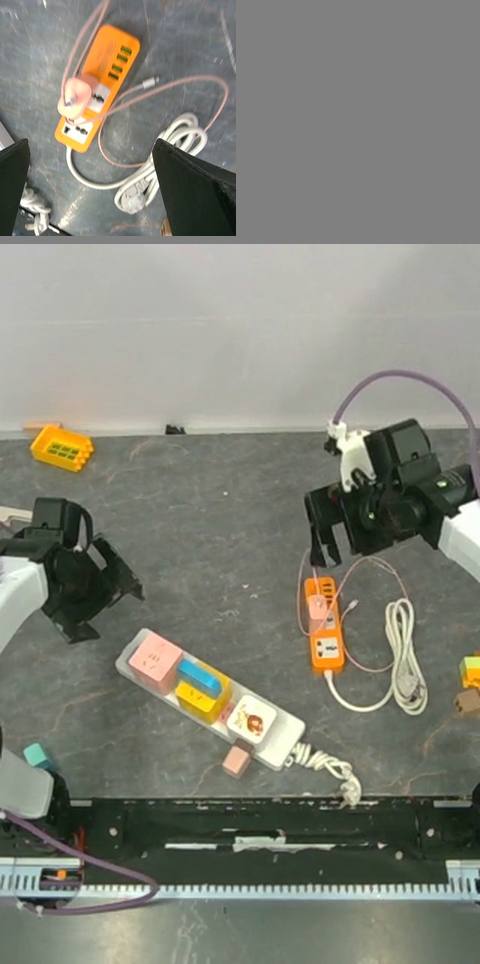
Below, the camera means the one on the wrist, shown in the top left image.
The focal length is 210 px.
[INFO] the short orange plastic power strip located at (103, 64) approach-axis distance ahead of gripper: 11.8 cm
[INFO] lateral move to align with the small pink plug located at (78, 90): Left: 1.4 cm
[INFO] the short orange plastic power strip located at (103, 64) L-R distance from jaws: Right: 1.2 cm
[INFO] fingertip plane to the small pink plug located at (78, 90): 7.4 cm
